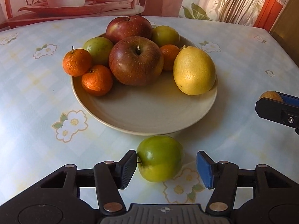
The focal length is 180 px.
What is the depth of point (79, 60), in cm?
18.0
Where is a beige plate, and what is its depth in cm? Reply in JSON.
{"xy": [145, 118], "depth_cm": 21.4}
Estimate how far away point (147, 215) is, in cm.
5.5
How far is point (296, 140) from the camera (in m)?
0.246
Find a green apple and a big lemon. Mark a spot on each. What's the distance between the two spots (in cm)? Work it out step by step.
Green apple: pixel (159, 158), depth ≈ 15.3 cm
Big lemon: pixel (194, 71), depth ≈ 20.7 cm
Gap in the image plane ≈ 9.7 cm
Depth gap = 20.7 - 15.3 = 5.4 cm
Distance = √(gap in the image plane² + depth gap²) = √(9.7² + 5.4²) = 11.1 cm
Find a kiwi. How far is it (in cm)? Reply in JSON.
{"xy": [268, 96], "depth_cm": 15.5}
